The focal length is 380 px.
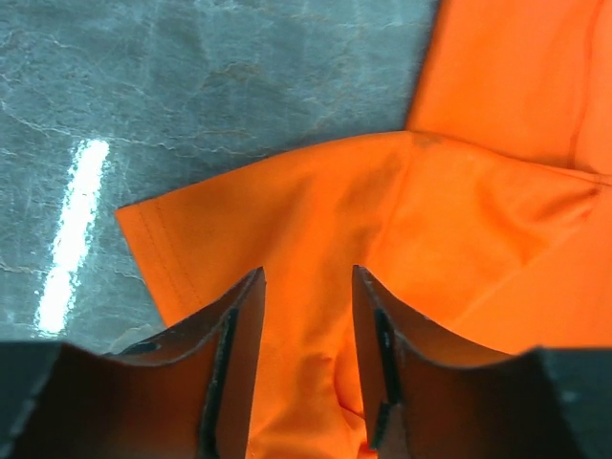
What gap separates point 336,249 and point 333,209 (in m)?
0.020

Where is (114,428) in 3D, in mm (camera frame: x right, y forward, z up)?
(-22, 42, -22)

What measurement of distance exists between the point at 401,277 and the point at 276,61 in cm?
12.5

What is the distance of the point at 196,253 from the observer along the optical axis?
0.540 feet

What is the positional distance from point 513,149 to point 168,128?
0.614ft

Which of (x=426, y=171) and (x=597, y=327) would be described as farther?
(x=597, y=327)

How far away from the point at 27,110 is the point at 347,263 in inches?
5.80

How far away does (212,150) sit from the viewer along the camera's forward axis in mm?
163

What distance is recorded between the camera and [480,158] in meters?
0.198

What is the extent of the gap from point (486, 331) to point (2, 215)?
0.264 meters

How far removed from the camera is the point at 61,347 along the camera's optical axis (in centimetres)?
3.4

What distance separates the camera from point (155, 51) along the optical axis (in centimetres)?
14.8

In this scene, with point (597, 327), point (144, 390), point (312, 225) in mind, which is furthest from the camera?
point (597, 327)

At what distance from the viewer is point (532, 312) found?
25.8cm

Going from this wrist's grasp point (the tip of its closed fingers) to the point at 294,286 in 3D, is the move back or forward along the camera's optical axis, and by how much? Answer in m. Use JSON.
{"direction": "forward", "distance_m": 0.032}

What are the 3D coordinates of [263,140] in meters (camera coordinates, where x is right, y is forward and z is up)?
(-0.022, 0.170, 0.041)

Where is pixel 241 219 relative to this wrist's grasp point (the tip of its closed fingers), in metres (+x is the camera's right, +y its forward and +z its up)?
(-0.030, 0.019, 0.024)

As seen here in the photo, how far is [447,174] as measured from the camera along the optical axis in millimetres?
196

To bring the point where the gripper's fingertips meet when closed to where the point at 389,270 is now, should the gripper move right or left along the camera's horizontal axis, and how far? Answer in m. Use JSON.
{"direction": "right", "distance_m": 0.043}

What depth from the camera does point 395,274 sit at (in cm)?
20.1

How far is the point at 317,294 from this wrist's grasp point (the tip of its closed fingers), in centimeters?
4.1

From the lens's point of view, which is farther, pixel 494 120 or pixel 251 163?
pixel 494 120

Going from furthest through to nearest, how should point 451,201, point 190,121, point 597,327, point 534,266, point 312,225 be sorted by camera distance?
point 597,327 → point 534,266 → point 451,201 → point 312,225 → point 190,121

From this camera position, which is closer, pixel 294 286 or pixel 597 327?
pixel 294 286

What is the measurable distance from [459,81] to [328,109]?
0.240 feet

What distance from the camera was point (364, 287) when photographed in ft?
0.384

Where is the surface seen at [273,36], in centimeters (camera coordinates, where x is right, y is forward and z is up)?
(-1.7, 16.3, 8.5)
